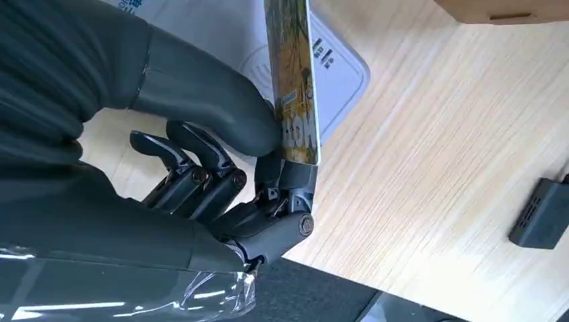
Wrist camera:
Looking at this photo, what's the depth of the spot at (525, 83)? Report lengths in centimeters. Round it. About 23 centimeters.
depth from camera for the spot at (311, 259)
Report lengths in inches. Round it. About 9 inches.
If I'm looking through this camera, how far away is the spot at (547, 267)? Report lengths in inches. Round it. About 13 inches.
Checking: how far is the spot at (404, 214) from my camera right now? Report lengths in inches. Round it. About 10 inches.
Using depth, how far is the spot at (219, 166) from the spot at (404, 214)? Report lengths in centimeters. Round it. About 18 centimeters.
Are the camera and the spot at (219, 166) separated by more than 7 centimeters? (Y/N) Y.
